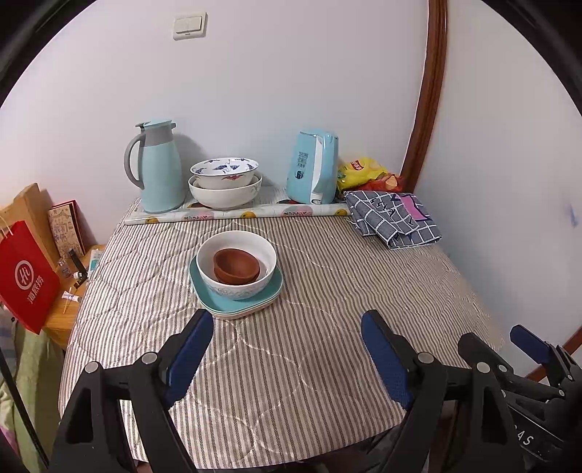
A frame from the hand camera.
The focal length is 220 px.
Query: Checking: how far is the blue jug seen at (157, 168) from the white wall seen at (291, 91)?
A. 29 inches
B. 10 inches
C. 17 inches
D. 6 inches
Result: C
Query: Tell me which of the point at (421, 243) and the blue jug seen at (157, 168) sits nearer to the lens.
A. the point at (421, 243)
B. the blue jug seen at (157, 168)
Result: B
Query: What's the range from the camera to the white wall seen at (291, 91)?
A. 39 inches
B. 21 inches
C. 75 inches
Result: B
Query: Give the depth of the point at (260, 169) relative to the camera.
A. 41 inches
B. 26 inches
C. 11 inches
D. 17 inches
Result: B
